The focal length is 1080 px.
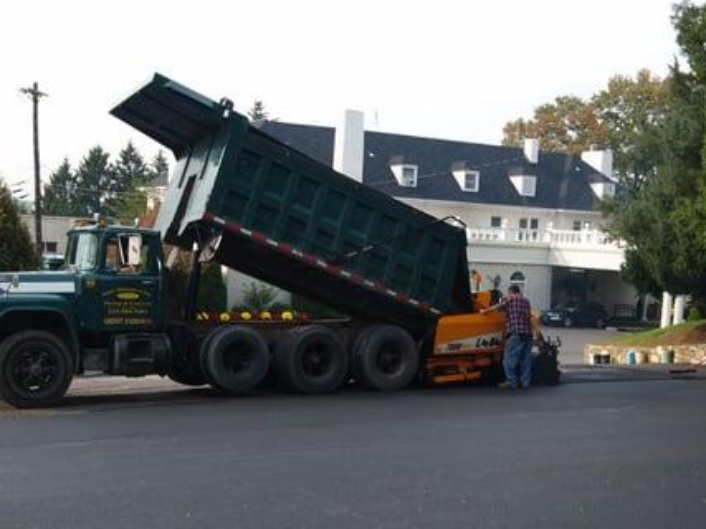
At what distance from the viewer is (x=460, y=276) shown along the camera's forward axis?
1722 centimetres

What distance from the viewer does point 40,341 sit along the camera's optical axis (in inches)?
539

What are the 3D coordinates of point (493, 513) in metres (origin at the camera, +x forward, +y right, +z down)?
(7.79, 1.02, 1.80)

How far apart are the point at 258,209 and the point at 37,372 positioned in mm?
3725

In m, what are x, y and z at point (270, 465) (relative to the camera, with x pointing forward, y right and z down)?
(9.55, -0.73, 1.78)

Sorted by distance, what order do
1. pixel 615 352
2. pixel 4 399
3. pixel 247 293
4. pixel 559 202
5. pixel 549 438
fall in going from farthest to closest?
1. pixel 559 202
2. pixel 247 293
3. pixel 615 352
4. pixel 4 399
5. pixel 549 438

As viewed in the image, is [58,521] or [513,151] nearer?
[58,521]

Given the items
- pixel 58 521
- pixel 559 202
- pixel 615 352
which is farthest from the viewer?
pixel 559 202

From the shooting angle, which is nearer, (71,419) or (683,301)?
(71,419)

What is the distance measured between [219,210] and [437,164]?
45.7m

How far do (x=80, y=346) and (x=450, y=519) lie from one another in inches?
317

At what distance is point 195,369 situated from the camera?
50.5 feet

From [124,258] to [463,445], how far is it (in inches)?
233

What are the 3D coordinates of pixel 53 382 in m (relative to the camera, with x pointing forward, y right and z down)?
(13.76, -3.81, 1.51)

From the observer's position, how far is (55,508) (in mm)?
7670

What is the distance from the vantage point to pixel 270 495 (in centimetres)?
826

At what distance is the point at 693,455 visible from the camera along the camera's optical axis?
10.5 meters

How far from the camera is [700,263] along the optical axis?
84.9 feet

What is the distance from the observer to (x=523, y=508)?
798 cm

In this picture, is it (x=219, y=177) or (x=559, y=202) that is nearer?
(x=219, y=177)

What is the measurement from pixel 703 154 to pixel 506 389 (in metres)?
8.83

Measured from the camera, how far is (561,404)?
48.6 ft

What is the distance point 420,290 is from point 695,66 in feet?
42.2
